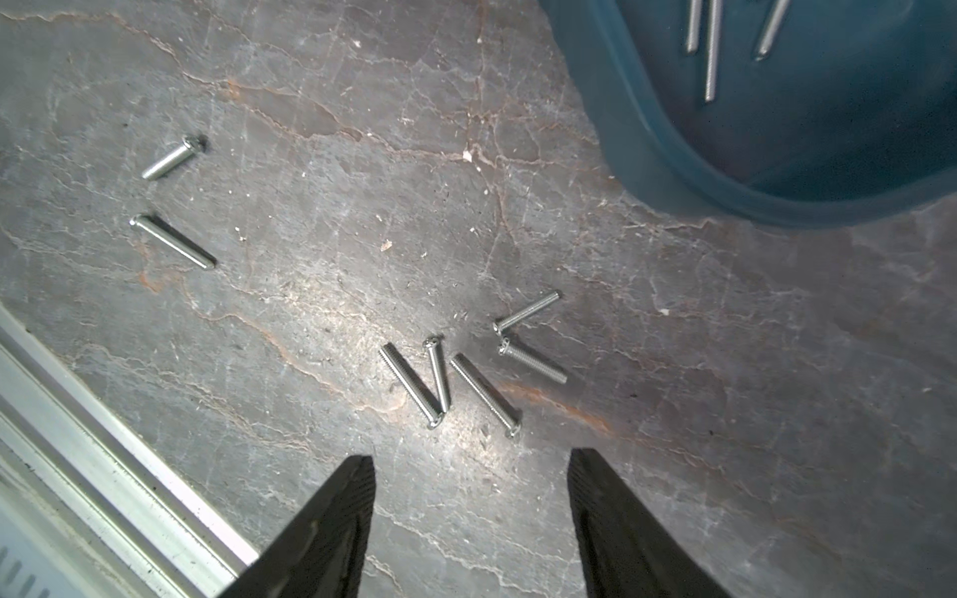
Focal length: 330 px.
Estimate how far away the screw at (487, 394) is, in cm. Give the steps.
Actual span ≈ 4.4 cm
Edges: (456, 355), (517, 433)
Span in the image = √((517 - 456)² + (433 - 355)²) = 99 px
Depth = focal length × actual span / span in the image = 330 × 4.4 / 99 = 14.7 cm
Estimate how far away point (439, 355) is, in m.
0.162
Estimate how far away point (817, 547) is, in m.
0.151
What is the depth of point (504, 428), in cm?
16.1
